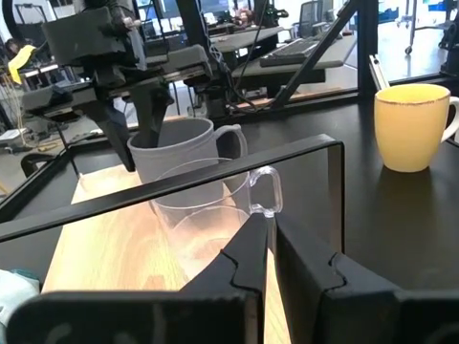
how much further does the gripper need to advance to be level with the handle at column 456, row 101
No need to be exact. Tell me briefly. Approx. 32 cm.
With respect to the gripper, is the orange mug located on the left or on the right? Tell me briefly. Right.
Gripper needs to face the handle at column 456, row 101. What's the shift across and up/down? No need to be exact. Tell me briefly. Roughly 28 cm right and 1 cm up.
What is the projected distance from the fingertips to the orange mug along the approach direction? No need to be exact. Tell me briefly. Looks like 28 cm.
